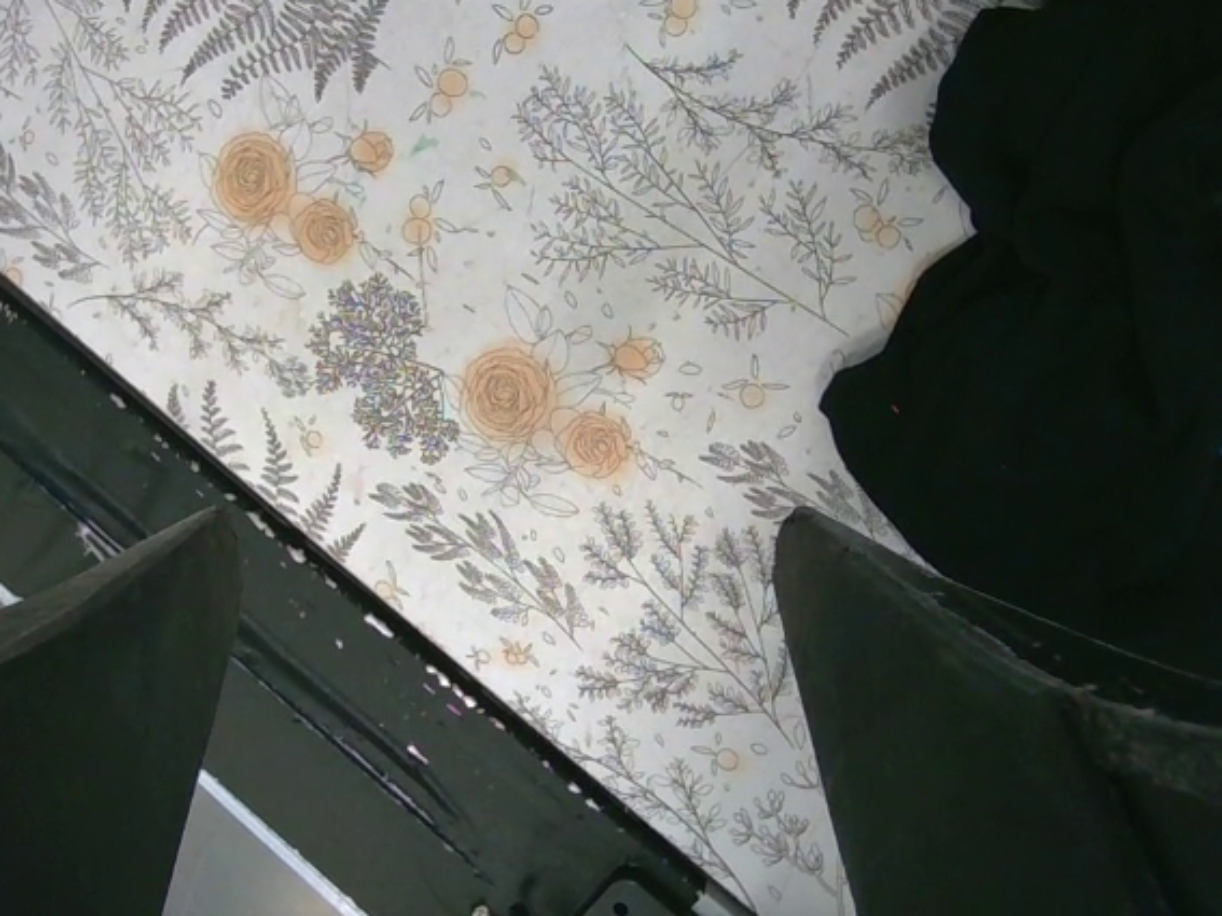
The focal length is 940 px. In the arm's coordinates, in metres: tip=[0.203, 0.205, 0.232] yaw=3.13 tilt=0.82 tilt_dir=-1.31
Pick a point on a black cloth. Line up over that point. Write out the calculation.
Black cloth: pixel (1197, 85)
Spot straight below the gripper: (676, 401)
Error right in the picture ≈ 0.150 m
Error up in the picture ≈ 0.096 m
Picture right, in the arm's axes = (cos(yaw), sin(yaw)) = (cos(3.13), sin(3.13)) = (-1.000, 0.012)
Picture up, in the arm's axes = (-sin(yaw), cos(yaw)) = (-0.012, -1.000)
Move = error right × picture right + error up × picture up = 0.150 × (-1.000, 0.012) + 0.096 × (-0.012, -1.000) = (-0.151, -0.094) m
Target = tip + move = (0.203, 0.205) + (-0.151, -0.094) = (0.052, 0.111) m
Length of the move = √((-0.151)² + (-0.094)²) = 0.178 m
Lined up before moving (within 0.02 m)? 0.178 ≥ 0.02, so no
